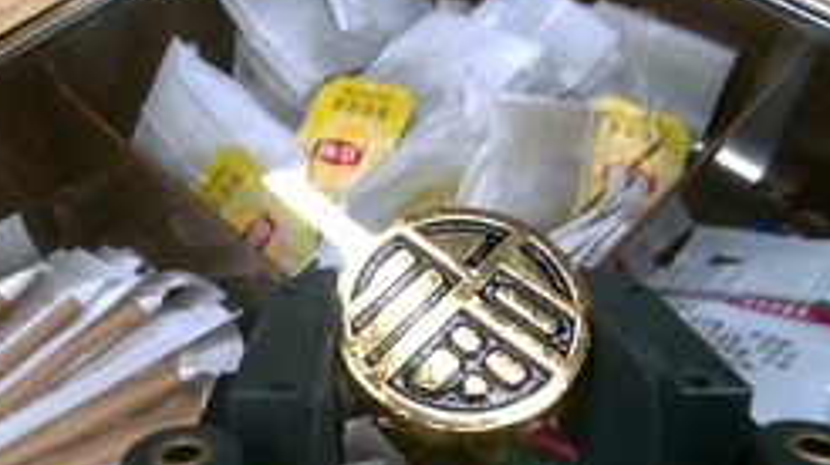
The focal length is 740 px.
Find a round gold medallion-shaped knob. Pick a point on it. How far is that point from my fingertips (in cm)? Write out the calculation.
Where the fingertips would meet: at (448, 315), depth ≈ 11.2 cm
Round gold medallion-shaped knob: at (484, 368), depth ≈ 8.3 cm
Forward = object depth − fingertip depth = 8.3 − 11.2 = -2.9 cm
Right of the fingertips ≈ 0.2 cm
Down from the fingertips ≈ 0.4 cm
Total distance = √(forward² + right² + down²) = √((-2.9)² + 0.2² + 0.4²) = 2.9 cm
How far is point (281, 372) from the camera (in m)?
0.074
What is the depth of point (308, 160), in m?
0.170
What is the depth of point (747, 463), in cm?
6.9
